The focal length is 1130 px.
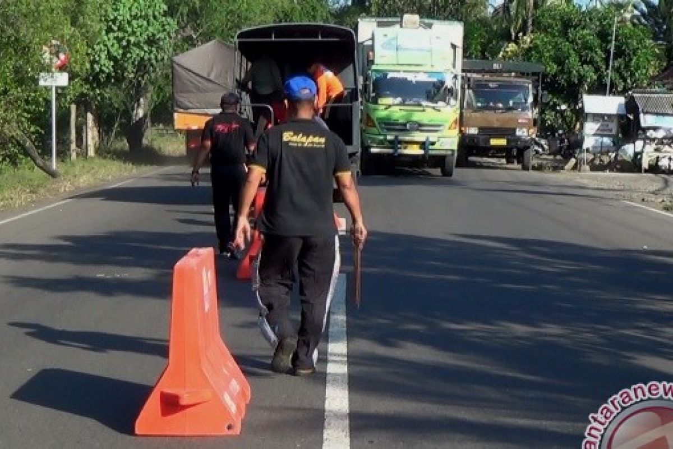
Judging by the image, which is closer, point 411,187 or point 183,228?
point 183,228

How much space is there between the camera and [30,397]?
715cm

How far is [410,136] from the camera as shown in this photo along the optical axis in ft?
89.7

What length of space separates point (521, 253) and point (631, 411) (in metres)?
7.20

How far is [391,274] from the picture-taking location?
1193cm

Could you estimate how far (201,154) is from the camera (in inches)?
520

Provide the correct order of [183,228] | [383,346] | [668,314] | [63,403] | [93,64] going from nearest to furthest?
1. [63,403]
2. [383,346]
3. [668,314]
4. [183,228]
5. [93,64]

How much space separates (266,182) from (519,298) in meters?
3.93

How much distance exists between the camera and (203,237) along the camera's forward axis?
587 inches

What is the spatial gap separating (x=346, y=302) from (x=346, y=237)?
461 centimetres

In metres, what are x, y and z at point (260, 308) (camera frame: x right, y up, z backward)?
(-0.50, -0.55, -7.48)

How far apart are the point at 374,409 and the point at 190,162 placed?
30069mm

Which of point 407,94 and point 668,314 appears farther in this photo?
point 407,94

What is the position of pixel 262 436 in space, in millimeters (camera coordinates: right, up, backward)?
(-415, -1181, -6316)

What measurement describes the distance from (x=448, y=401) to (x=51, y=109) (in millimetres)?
21683

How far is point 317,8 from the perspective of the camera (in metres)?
52.8

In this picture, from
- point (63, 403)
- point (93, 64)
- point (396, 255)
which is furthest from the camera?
point (93, 64)

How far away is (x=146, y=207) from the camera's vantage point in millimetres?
19312

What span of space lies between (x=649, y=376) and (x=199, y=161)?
7.01 m

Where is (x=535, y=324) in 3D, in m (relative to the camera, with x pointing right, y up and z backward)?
(1.66, -0.83, -9.44)

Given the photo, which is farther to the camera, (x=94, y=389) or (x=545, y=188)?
(x=545, y=188)

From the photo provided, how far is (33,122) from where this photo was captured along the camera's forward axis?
3164 cm

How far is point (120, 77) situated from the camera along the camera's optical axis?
122 ft
